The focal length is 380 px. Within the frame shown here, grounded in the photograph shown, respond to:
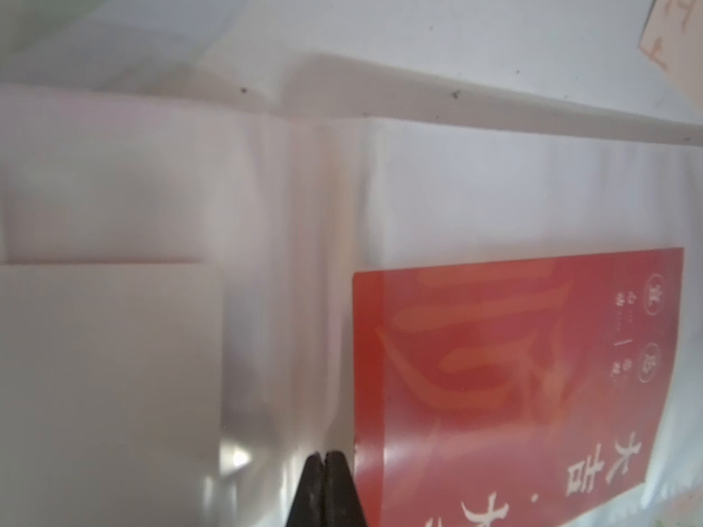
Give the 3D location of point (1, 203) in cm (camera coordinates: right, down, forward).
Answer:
(-6.3, -1.0, 6.5)

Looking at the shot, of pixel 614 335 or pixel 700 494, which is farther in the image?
pixel 700 494

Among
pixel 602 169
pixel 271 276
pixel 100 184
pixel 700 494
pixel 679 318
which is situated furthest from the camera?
pixel 700 494

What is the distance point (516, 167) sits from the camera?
115 millimetres

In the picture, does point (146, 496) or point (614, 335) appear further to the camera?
point (614, 335)

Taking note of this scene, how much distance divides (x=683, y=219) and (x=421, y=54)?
5.05 inches

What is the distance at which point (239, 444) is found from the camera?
9.5 cm

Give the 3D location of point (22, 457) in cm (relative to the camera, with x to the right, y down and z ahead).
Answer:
(-6.3, 3.5, 6.9)

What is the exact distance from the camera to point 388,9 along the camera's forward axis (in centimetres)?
10.0

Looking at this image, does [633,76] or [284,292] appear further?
[633,76]

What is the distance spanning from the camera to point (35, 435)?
2.73 inches

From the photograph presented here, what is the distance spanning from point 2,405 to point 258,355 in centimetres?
4.9

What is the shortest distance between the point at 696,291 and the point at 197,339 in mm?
199

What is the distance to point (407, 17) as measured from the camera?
102 millimetres

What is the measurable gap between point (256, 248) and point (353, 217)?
0.083 ft

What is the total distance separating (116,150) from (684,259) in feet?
0.659

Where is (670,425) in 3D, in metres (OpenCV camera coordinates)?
(0.142, 0.068, 0.179)

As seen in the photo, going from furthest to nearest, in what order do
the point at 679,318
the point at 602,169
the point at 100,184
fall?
the point at 679,318 > the point at 602,169 > the point at 100,184

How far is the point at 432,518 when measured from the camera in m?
0.119

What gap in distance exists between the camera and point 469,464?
122 mm

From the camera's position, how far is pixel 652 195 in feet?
0.480

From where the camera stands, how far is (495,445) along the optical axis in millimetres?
125

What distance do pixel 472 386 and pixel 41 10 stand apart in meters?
0.136
